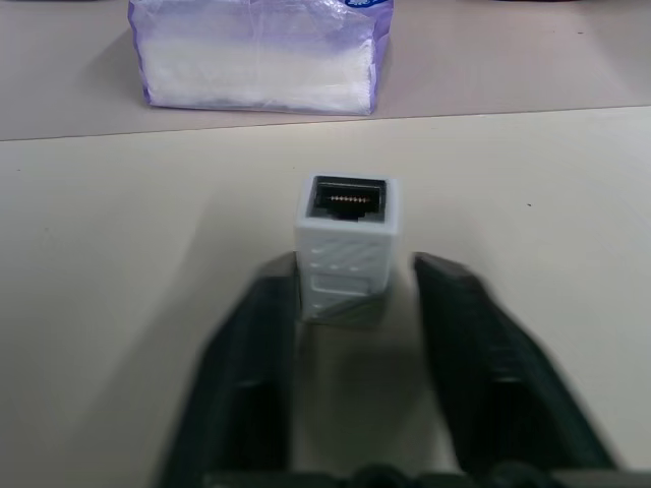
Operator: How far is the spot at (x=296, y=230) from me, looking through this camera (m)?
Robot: roughly 0.088 m
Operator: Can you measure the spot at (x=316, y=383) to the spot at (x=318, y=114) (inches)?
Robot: roughly 4.2 in
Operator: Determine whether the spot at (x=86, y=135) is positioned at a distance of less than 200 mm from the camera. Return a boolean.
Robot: true
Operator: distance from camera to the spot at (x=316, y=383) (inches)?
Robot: roughly 3.3 in
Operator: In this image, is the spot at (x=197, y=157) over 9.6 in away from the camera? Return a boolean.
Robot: false
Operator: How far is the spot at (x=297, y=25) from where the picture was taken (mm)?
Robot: roughly 132 mm
